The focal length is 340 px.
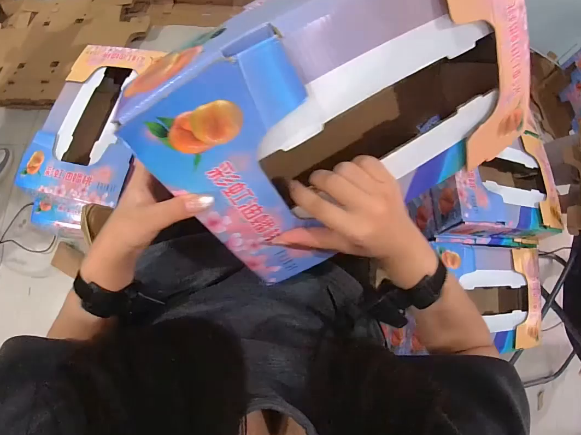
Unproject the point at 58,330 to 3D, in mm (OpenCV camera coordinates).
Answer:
(-244, 126, 282)

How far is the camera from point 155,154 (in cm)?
22.2

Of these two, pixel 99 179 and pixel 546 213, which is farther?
pixel 546 213

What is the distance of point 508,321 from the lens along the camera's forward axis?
2.082ft

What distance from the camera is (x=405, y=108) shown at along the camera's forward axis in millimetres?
380

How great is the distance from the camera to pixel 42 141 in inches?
20.98

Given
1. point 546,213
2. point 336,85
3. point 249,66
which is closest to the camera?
point 249,66

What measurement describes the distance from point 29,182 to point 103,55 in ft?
1.144

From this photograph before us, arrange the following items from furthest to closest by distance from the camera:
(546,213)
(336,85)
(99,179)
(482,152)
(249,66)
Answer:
(546,213), (99,179), (482,152), (336,85), (249,66)

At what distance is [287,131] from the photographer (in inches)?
9.89

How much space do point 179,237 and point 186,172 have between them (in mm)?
200

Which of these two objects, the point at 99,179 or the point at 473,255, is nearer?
the point at 99,179

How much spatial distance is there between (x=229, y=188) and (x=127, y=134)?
9.3 cm

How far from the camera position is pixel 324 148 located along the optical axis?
1.253 ft

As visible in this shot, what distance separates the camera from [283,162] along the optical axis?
1.238ft

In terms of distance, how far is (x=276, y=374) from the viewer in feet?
0.769

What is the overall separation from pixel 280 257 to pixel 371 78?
0.198 metres

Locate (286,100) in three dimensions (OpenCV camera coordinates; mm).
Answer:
(-1, -81, 223)

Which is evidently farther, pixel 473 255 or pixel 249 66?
pixel 473 255

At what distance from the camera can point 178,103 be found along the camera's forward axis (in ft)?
0.657

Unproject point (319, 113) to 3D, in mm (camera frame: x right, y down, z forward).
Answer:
(24, -79, 250)

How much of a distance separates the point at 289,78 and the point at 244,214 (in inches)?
4.99

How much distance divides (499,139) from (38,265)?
1091 mm
